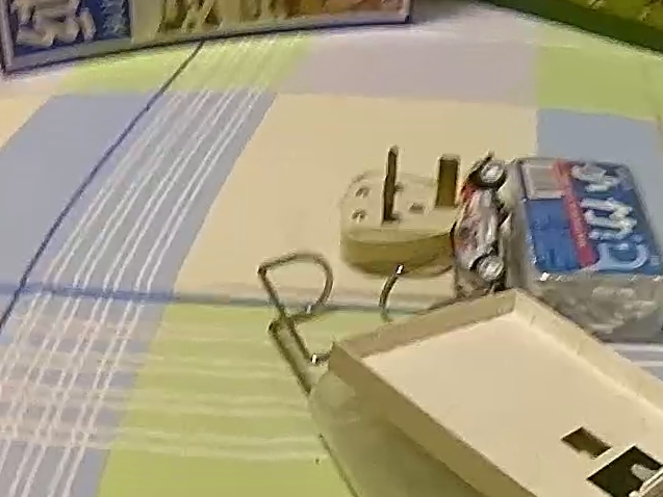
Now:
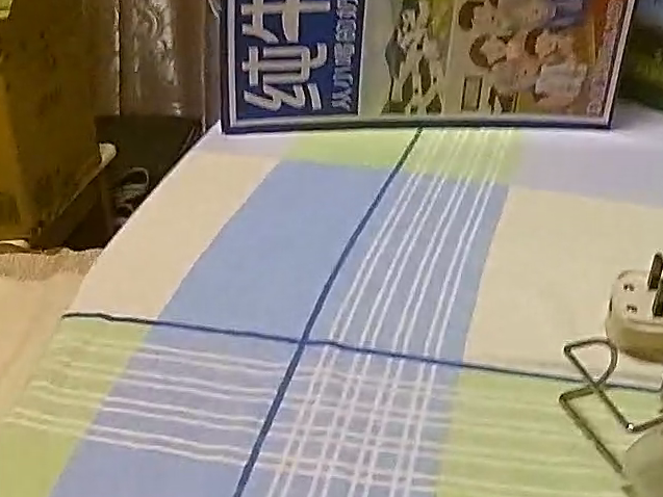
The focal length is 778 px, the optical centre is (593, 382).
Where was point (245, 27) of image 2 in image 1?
out of view
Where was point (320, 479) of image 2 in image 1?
[1, 443]
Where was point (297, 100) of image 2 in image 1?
[69, 32]
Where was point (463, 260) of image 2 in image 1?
[203, 180]
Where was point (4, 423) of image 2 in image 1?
out of view
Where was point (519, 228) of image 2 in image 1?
[275, 138]
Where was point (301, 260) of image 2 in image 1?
[39, 200]
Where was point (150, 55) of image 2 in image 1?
hidden
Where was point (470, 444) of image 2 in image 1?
[159, 389]
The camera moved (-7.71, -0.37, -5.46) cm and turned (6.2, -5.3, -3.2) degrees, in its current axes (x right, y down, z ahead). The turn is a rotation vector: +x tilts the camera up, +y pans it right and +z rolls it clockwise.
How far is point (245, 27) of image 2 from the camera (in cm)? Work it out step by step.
Match in image 1: out of view, so can't triangulate
Depth ≈ 41.4 cm
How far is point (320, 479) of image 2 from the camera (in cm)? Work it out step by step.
Match in image 1: (1, 443)
Lens distortion: too large to triangulate
Depth ≈ 27.1 cm
